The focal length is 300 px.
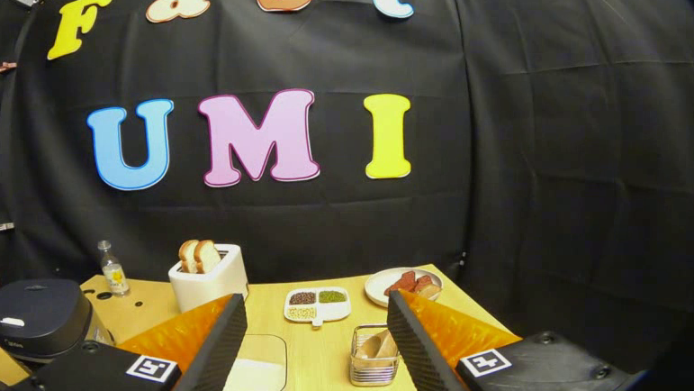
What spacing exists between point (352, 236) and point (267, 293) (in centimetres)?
34.9

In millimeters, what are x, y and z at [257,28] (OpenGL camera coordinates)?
(-274, 605, -745)

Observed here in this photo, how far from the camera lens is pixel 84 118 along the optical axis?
623mm

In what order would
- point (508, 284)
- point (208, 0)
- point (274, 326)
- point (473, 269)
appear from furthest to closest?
point (473, 269) → point (508, 284) → point (208, 0) → point (274, 326)

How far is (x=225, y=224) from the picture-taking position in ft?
2.710

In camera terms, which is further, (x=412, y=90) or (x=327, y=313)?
(x=412, y=90)

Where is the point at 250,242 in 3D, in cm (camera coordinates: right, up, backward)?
(-29.6, -17.3, -85.6)

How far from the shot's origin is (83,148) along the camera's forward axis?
25.18 inches

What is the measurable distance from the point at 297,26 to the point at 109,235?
102.5 cm

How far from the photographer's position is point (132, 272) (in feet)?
2.463

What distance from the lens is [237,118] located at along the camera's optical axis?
784mm

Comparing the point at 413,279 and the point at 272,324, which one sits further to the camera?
the point at 413,279

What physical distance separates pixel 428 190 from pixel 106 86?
120.1 cm

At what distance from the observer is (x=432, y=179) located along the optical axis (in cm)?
101.1

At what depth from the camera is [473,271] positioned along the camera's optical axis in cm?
106.6

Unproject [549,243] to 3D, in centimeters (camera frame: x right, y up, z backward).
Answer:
(69.1, -20.3, -78.8)

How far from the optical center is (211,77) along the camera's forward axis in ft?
2.433

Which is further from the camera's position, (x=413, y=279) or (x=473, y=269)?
(x=473, y=269)

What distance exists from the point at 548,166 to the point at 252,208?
97.7cm

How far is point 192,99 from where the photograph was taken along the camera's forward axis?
73.6cm

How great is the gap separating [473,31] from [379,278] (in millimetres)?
1124

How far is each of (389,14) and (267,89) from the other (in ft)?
1.881

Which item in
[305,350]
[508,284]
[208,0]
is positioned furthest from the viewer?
[508,284]
